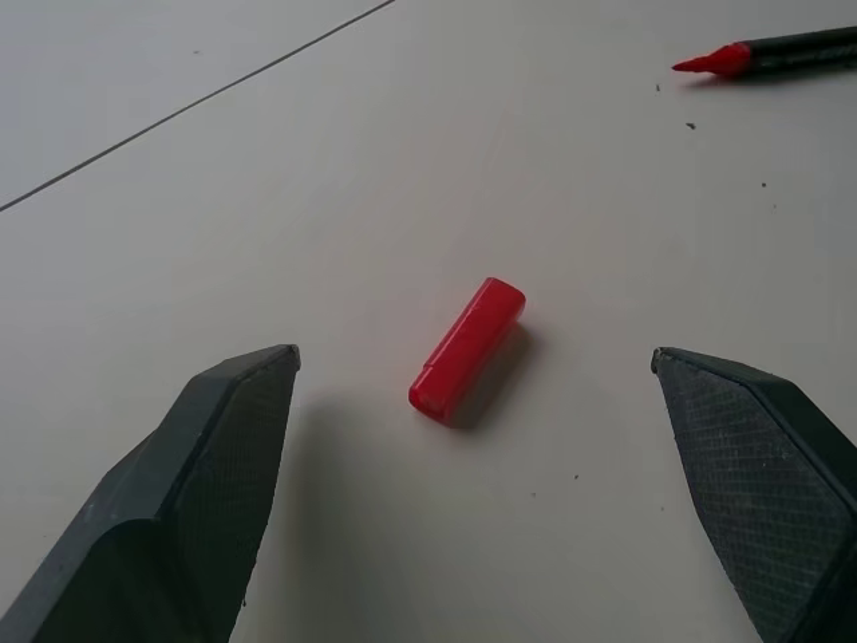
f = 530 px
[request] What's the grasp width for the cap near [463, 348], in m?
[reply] 0.010 meters
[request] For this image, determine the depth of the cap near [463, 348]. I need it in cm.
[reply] 10.8 centimeters
